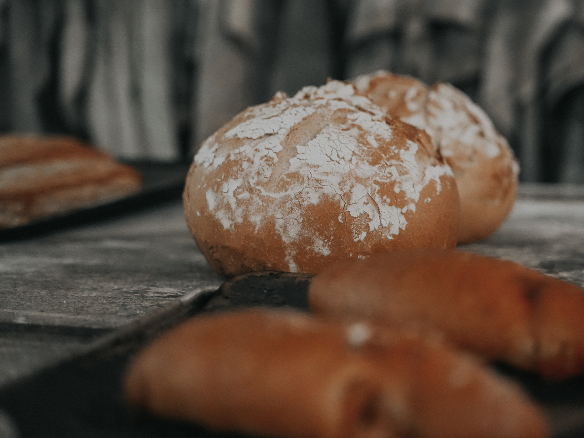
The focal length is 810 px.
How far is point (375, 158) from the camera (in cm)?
47.5
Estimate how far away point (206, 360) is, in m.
0.285
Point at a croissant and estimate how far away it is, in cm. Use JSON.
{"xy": [493, 311], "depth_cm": 32.4}
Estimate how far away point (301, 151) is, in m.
0.474
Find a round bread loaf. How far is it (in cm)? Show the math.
Location: (317, 186)
Opposite edges: (183, 193), (453, 177)
Apparent span = √((453 − 183)² + (193 − 177)²) = 270 px
Actual span ≈ 15.9 cm
Distance = focal length × actual span ÷ apparent span = 810 × 15.9 ÷ 270 = 47.7 cm
